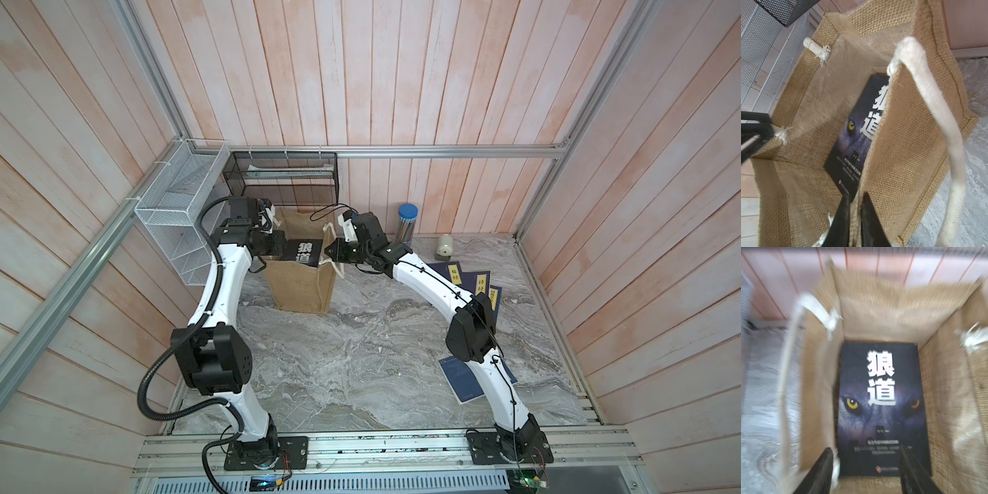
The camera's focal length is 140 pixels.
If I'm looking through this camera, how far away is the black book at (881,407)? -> About 23.8 centimetres
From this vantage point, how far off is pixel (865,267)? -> About 29.4 centimetres
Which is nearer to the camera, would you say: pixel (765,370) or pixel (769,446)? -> Pixel (769,446)
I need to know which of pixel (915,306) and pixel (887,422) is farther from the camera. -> Pixel (887,422)
